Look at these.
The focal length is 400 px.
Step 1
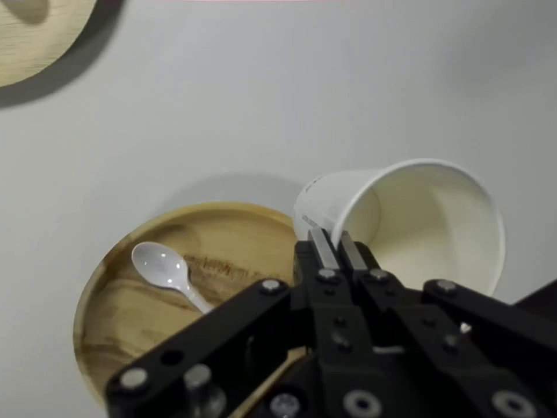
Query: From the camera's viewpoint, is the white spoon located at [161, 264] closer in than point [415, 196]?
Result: No.
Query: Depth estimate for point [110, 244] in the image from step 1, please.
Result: 347 millimetres.
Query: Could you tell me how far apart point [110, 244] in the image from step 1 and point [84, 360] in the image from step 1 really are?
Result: 108 millimetres.
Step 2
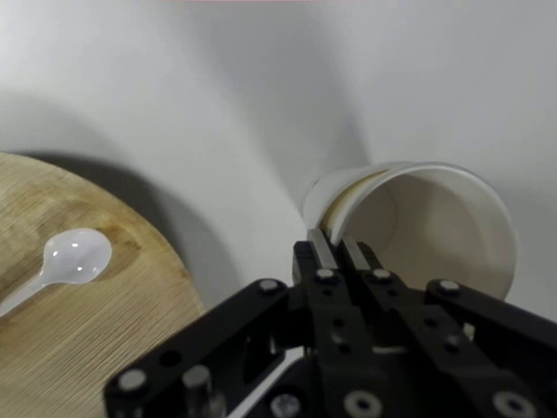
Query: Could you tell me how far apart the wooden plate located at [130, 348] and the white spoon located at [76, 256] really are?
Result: 87 millimetres.
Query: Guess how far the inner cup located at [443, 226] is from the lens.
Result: 214 millimetres.
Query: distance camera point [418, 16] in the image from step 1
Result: 330 millimetres.
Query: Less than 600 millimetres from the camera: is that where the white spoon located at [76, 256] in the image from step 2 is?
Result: Yes.
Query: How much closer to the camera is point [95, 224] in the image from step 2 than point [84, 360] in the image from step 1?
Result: 93 millimetres.
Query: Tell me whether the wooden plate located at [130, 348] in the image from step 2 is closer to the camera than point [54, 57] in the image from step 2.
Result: No.
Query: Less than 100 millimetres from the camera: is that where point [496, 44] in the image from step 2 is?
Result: No.
